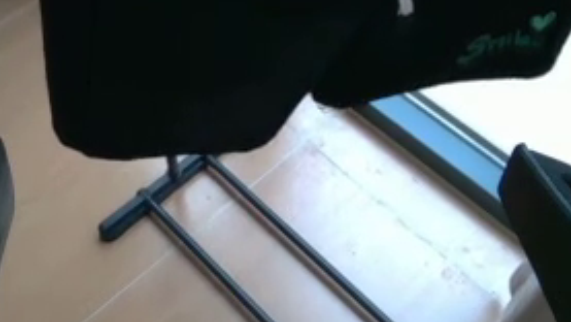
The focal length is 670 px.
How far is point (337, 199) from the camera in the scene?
4.476 feet

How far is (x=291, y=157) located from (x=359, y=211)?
0.18m

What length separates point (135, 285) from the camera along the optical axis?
127.2 centimetres

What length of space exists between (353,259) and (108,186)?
1.745ft

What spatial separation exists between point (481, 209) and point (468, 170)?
90mm

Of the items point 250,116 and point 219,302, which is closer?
point 250,116

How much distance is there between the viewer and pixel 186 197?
4.512 ft

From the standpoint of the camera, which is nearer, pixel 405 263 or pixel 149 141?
pixel 149 141

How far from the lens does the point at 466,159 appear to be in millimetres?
1331

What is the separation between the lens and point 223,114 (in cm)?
61.4

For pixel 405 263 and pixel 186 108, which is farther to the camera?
pixel 405 263

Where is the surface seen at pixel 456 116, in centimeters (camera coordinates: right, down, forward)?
(33.2, -8.5, 136.7)

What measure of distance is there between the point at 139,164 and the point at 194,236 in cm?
21.8

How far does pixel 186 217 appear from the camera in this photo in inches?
53.21

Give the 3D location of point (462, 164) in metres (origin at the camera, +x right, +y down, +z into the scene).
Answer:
(0.335, 0.008, 1.325)

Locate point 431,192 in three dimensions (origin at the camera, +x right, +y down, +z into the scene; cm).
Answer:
(28.8, 6.6, 137.1)

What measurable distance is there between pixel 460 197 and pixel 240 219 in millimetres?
440

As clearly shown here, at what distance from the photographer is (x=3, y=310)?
4.045 feet

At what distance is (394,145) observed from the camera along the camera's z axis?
1.43 metres

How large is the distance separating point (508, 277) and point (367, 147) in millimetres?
375

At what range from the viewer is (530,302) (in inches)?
42.59
